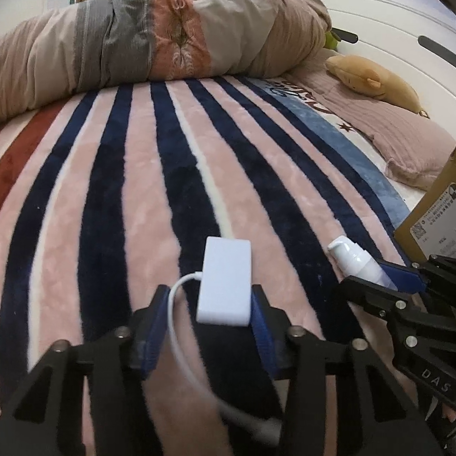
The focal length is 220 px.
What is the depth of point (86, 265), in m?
0.123
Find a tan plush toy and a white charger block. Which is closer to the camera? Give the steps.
Tan plush toy: at (364, 76), depth ≈ 26.5 cm
White charger block: at (227, 266), depth ≈ 12.5 cm
Compare the depths: 12.5 < 26.5
Answer: white charger block
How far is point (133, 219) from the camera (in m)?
0.149
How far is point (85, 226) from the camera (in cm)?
14.1
